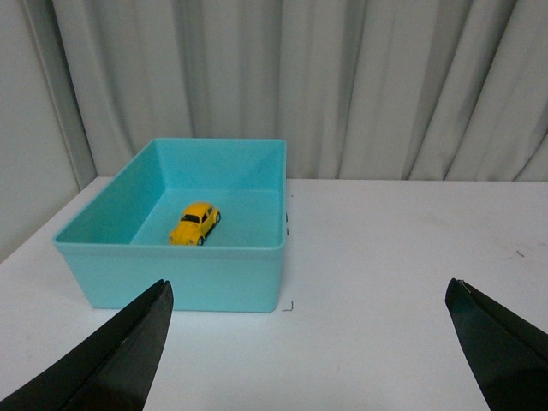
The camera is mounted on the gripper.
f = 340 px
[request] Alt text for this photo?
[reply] A small yellow toy car sits inside an open teal box on a white surface in front of a curtain.
[request] I need to line up with the yellow beetle toy seen at x=196, y=224. How far sideways, in metres?
[reply] 0.119 left
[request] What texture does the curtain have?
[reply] The curtain hangs in soft vertical folds.
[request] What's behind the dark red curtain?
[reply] The curtain is pale grey or off-white rather than dark red, and what's behind it can't be seen.
